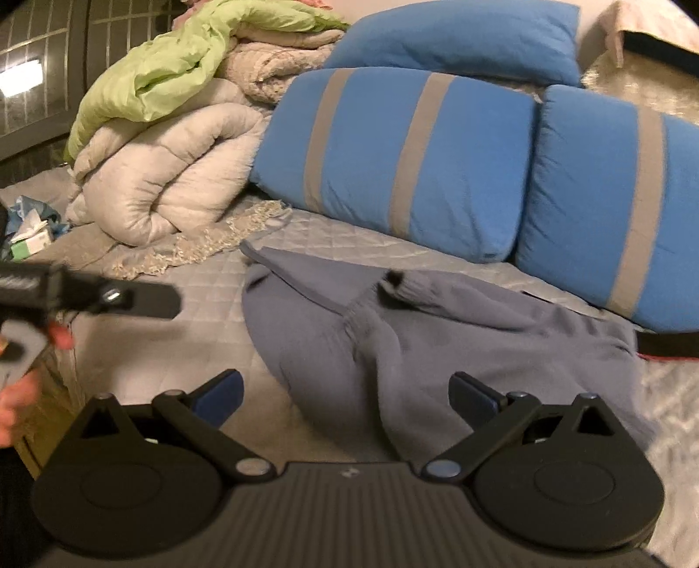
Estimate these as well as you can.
Compute the depth of the rolled cream duvet located at <166, 175> in camera coordinates. 55.6 cm
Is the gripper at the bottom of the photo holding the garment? No, it isn't.
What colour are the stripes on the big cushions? Greyish beige
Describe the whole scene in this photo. A grey garment lies spread out on a quilted, light-coloured bed or mat, with large cushions and a pile of folded bedding behind it. Black gripper fingers reach in from the bottom of the view. At the left edge, part of a hand is visible next to another dark device.
